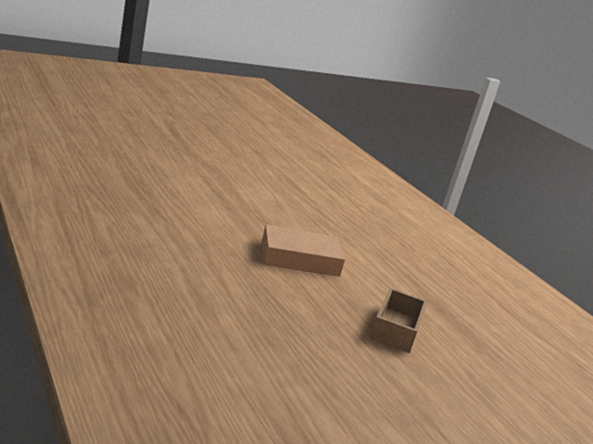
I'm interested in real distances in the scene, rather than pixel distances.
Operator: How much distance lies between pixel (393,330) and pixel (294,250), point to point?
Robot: 8.2 inches
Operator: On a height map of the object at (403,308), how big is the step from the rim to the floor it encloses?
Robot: 1.2 inches
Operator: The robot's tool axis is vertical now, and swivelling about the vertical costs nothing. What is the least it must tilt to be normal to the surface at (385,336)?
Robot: 90 degrees
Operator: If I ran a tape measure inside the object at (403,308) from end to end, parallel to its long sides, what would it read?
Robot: 3.4 inches
